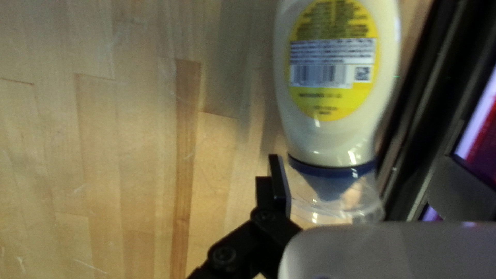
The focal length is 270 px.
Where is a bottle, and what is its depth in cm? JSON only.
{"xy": [338, 42], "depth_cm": 12.5}
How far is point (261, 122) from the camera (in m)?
0.186
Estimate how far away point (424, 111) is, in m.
0.167
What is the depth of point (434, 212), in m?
0.182
